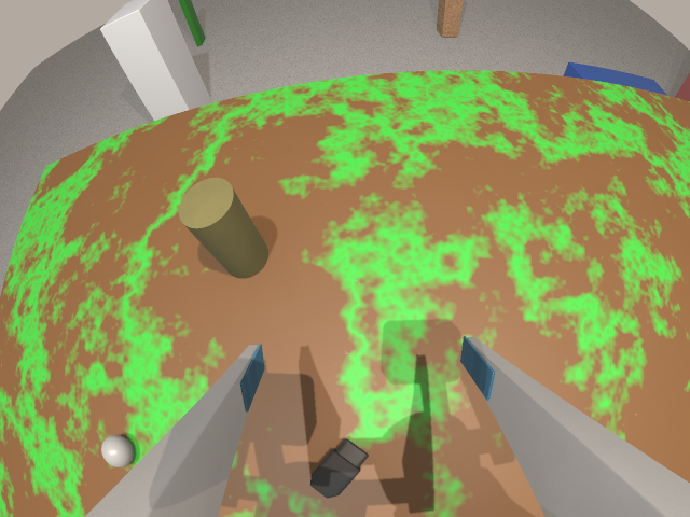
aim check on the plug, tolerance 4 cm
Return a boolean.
false
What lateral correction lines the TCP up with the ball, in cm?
left 16.5 cm
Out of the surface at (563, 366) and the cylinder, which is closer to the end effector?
the cylinder
